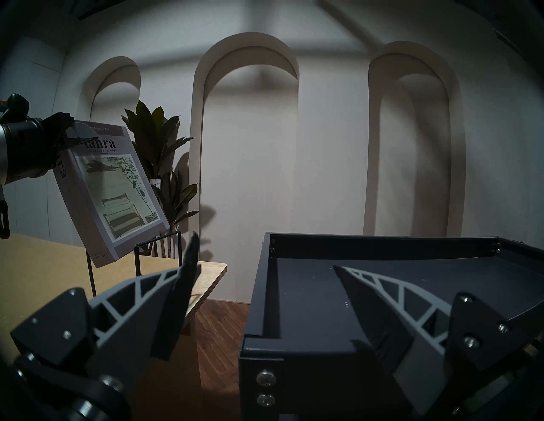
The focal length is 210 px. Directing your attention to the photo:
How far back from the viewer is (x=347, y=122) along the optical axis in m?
1.38

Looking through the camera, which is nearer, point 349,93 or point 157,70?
point 349,93

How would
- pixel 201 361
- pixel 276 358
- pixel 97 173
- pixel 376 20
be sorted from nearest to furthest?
1. pixel 276 358
2. pixel 97 173
3. pixel 201 361
4. pixel 376 20

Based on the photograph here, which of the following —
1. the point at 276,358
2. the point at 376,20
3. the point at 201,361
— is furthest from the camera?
the point at 376,20

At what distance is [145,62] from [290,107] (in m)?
1.30

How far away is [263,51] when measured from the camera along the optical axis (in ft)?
5.20

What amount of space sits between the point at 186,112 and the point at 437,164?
2.02m

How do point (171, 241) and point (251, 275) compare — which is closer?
point (171, 241)

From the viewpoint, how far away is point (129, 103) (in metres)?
1.73

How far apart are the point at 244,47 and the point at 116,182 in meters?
1.83

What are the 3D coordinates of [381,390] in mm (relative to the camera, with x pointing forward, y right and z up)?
(116, 78, -126)

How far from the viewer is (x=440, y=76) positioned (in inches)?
55.66

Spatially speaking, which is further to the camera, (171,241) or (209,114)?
(209,114)

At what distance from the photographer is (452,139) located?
1.44 metres

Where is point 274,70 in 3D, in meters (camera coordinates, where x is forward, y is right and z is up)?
(1.590, 0.046, 1.132)

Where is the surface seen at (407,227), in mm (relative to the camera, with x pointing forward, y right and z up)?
(1562, 1110, -148)

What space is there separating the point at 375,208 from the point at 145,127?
1.73 metres

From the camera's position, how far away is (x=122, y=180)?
33.0 cm

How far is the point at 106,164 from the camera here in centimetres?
30.4

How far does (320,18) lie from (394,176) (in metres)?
1.35

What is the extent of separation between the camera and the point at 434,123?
4.856 ft

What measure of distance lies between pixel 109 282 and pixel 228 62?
6.044 ft

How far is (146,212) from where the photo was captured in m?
0.36
